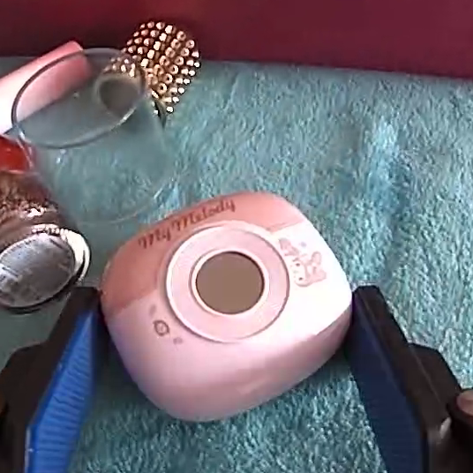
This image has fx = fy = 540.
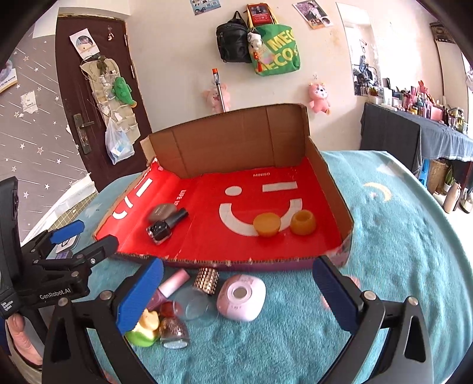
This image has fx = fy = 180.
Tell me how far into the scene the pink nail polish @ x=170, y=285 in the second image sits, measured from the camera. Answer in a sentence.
The pink nail polish @ x=170, y=285 in the second image has a depth from the camera of 19.1 cm.
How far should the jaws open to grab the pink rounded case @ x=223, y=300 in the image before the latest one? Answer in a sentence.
Edge to edge, the pink rounded case @ x=223, y=300 in the image before the latest one spans 4.8 cm.
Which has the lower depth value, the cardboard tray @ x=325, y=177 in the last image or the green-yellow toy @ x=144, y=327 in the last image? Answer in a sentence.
The cardboard tray @ x=325, y=177 in the last image and the green-yellow toy @ x=144, y=327 in the last image differ in depth, and the closer of them is the green-yellow toy.
